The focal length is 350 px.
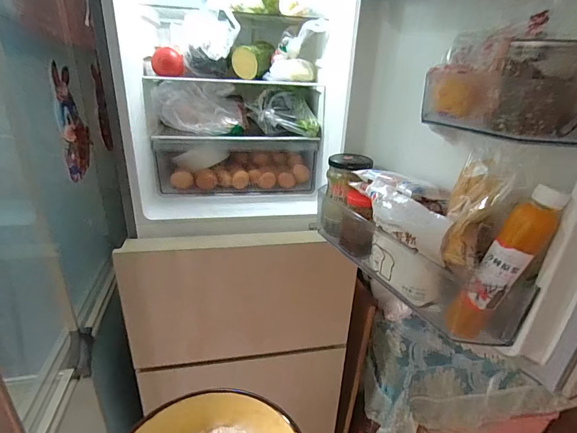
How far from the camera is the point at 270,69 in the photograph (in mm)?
898

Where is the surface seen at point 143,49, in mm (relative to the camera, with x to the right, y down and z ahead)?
(-326, -374, 817)

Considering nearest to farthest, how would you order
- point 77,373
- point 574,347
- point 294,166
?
point 574,347, point 77,373, point 294,166

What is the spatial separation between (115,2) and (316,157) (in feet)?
1.77

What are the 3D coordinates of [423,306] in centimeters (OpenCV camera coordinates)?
(19.3, 12.9, 49.9)

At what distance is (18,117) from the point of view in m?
0.75

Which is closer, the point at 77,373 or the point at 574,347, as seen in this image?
the point at 574,347

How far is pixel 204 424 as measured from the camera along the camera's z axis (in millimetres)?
372

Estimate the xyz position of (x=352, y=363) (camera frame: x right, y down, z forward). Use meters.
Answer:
(0.217, 0.496, 1.174)

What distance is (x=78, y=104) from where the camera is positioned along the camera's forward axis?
2.829 ft

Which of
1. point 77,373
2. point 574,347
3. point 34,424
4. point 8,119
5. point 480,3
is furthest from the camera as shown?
point 8,119

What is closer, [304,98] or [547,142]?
[547,142]

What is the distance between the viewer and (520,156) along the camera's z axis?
1.359ft

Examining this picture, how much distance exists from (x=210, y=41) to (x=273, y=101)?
0.21 metres

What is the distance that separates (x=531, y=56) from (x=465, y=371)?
89.7cm

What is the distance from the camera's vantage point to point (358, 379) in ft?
3.89

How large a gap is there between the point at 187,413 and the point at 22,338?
1.202ft

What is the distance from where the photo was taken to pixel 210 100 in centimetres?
93.7

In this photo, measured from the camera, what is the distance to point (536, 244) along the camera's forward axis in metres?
0.39

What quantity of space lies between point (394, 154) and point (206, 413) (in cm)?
52.1

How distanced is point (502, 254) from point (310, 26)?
2.310 ft

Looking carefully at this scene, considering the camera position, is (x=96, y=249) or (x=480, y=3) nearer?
(x=480, y=3)

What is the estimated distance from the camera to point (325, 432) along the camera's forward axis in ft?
3.61
